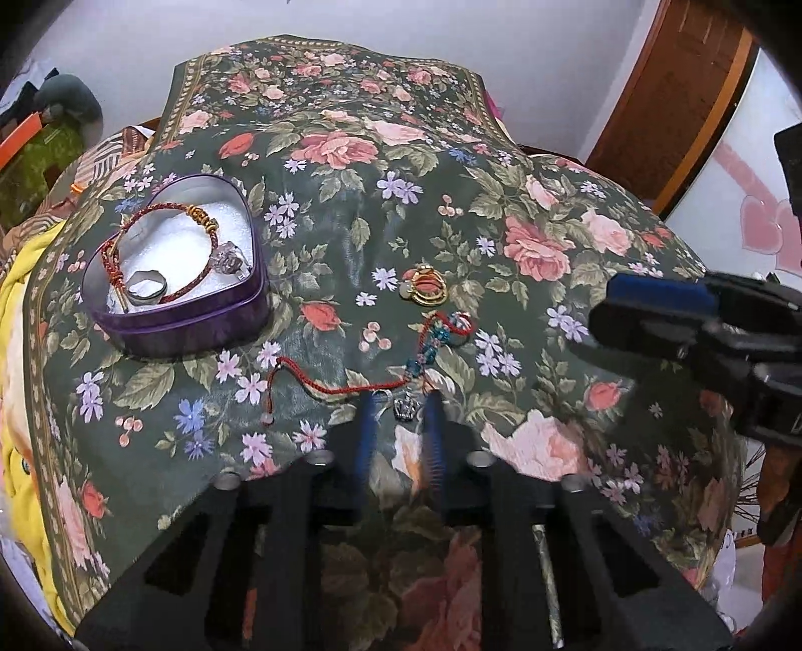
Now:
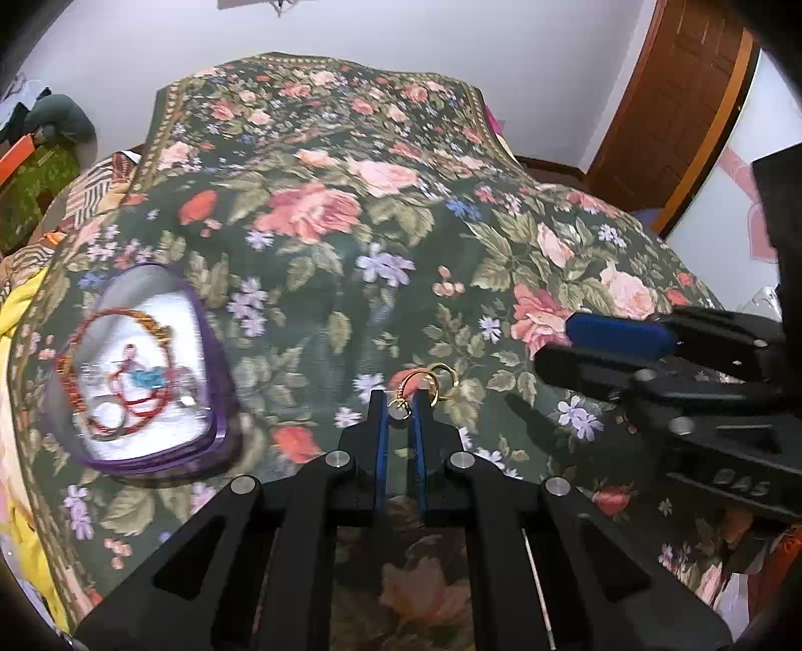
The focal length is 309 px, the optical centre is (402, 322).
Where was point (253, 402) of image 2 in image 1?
[284, 286]
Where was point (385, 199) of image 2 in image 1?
[397, 147]
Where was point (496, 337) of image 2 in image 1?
[491, 253]
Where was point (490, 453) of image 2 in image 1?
[489, 336]
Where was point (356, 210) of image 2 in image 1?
[374, 151]
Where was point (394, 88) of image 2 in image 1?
[400, 71]
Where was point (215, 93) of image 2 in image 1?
[232, 69]
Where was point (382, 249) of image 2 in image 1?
[397, 176]
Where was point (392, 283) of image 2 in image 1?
[405, 201]
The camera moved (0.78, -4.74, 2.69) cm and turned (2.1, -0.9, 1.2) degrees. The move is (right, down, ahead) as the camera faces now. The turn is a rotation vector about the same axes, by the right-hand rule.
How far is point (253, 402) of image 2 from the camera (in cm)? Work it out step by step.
Match in image 1: (284, 286)
Lens distortion: too large to triangulate
Depth by eye ≈ 12.2 cm
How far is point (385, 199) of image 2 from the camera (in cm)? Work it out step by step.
Match in image 1: (397, 147)
Lens distortion: too large to triangulate
Depth by eye ≈ 18.4 cm
